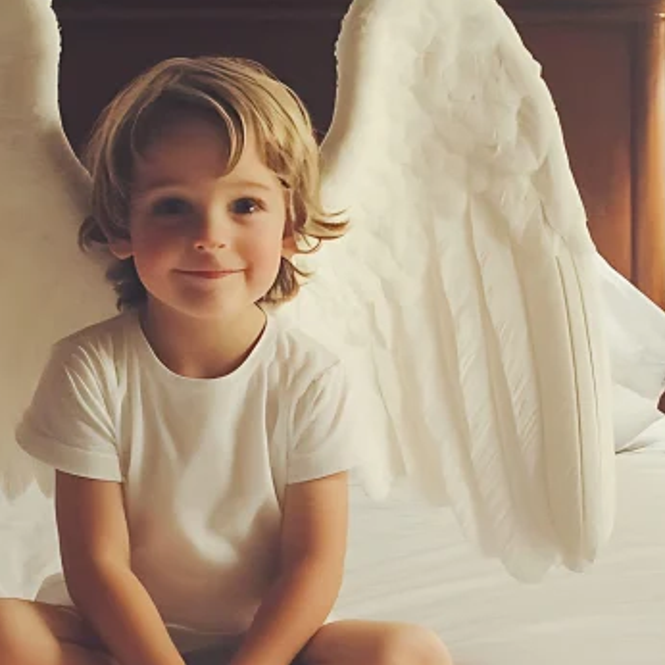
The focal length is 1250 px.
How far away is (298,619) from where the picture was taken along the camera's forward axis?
987 millimetres

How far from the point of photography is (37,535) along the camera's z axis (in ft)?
5.03

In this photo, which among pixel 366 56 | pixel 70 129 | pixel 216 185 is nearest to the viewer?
pixel 216 185

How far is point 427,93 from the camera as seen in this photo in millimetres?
1214

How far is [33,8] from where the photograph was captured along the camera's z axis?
1.09 m

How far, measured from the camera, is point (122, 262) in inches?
43.9

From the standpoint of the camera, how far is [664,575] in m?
1.28

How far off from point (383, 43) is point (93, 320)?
39 cm

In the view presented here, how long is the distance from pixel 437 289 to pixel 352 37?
26 centimetres

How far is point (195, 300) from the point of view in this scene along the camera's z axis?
0.99 metres

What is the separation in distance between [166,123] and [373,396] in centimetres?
41

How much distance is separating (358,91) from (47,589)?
54 centimetres

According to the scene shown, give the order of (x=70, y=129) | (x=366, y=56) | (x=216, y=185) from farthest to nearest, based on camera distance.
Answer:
(x=70, y=129) > (x=366, y=56) > (x=216, y=185)

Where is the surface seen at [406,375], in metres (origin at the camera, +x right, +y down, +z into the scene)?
(0.07, 0.04, 1.28)

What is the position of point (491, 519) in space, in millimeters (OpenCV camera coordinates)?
(148, 176, 1202)

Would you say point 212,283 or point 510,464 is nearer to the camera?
point 212,283

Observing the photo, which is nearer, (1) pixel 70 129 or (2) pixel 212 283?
(2) pixel 212 283

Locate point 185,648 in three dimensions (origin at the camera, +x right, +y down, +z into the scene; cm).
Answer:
(-12, 26, 105)

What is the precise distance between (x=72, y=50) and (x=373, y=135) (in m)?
1.25

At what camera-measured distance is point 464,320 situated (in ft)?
4.03

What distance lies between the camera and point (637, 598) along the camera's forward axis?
1.21 m

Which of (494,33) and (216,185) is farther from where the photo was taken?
(494,33)

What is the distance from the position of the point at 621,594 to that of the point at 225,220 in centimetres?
54
